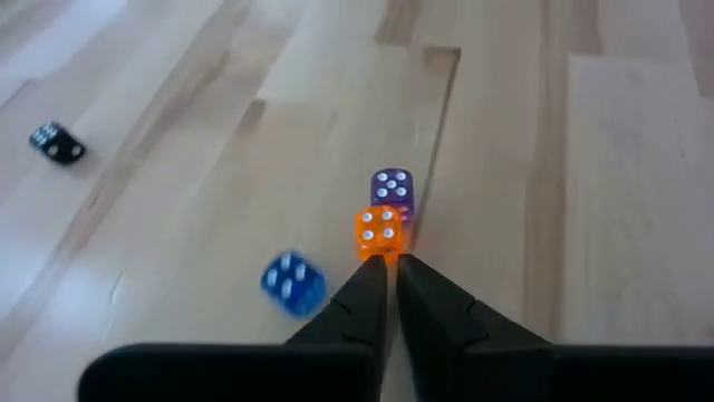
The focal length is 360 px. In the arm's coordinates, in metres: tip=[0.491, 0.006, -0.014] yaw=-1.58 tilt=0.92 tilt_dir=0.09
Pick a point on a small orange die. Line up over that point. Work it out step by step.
Small orange die: at (379, 232)
Going straight down, the gripper lands at: (394, 271)
Gap right in the picture: about -0.003 m
Gap up in the picture: about 0.008 m
Picture right, in the arm's axes = (cos(yaw), sin(yaw)) = (cos(-1.58), sin(-1.58)) = (-0.009, -1.000)
Picture up, in the arm's axes = (-sin(yaw), cos(yaw)) = (1.000, -0.009)
Move = gap right * picture right + gap up * picture up = -0.003 * (-0.009, -1.000) + 0.008 * (1.000, -0.009) = (0.008, 0.003) m
Target = tip + move = (0.491, 0.006) + (0.008, 0.003) = (0.499, 0.009) m
Distance to move = sqrt(0.008^2 + 0.003^2) = 0.009 m
Lined up to begin with (within 0.02 m)? 0.009 < 0.02, so yes
